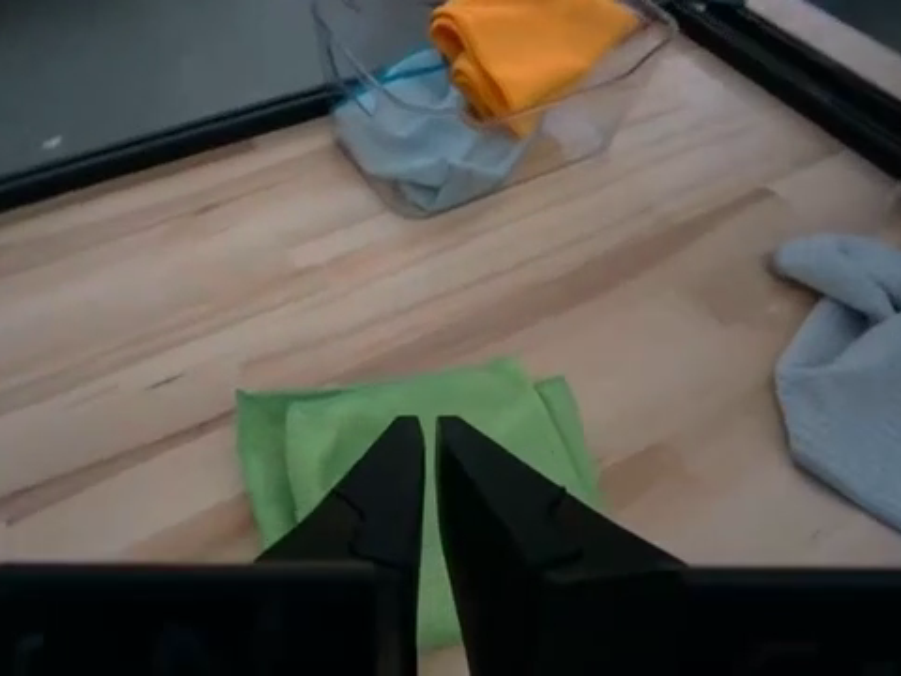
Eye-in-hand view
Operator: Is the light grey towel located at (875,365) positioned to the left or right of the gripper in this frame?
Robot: right
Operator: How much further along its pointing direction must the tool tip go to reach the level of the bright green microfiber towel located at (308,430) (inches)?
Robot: approximately 7.6 in
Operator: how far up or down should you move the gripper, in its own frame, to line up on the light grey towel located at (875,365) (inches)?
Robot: 3.4 in down
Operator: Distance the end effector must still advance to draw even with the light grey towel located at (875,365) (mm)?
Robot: approximately 254 mm
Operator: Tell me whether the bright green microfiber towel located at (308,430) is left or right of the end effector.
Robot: left
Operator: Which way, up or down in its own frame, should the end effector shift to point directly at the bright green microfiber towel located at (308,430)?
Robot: down
